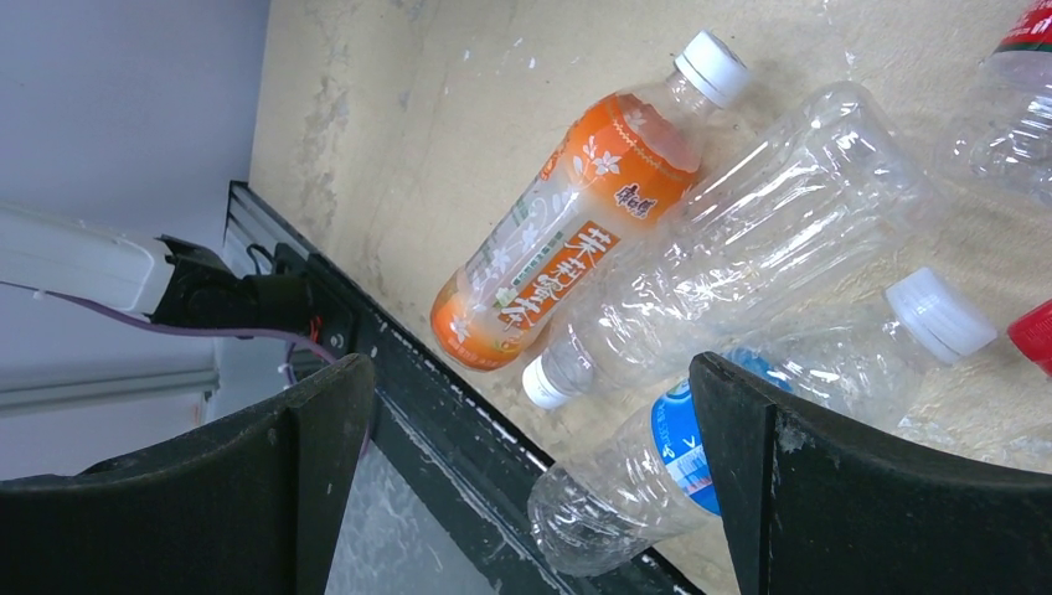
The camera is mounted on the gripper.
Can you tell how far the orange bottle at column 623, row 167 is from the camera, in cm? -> Close to 23.4 cm.
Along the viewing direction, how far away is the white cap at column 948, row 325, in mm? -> It's about 168 mm away.
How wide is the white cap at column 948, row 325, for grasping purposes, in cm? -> Something like 2.0 cm.
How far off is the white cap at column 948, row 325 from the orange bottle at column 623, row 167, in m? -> Roughly 0.132 m.
